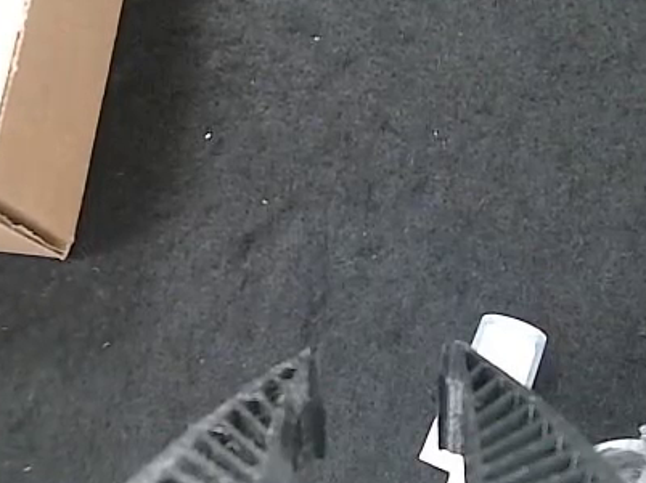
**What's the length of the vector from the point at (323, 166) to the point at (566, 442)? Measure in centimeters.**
13.6 centimeters

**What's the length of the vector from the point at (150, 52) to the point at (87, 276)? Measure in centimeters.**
7.5 centimeters

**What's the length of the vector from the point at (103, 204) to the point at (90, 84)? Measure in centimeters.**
3.5 centimeters

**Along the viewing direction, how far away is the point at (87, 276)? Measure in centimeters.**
22.0 centimeters

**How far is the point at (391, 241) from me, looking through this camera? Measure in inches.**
8.3 inches

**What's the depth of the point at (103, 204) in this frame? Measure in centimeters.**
22.6 centimeters

